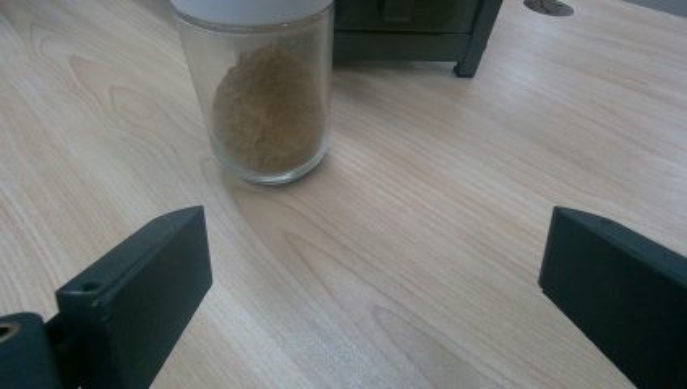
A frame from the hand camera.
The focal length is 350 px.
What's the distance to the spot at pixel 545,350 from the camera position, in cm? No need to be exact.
13 centimetres

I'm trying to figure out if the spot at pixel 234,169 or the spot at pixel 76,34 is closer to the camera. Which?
the spot at pixel 234,169

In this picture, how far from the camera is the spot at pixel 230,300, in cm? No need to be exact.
14 centimetres

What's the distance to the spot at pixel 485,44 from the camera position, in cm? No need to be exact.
25 centimetres

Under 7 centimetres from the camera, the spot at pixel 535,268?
no

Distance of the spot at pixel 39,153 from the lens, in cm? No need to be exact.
19 centimetres

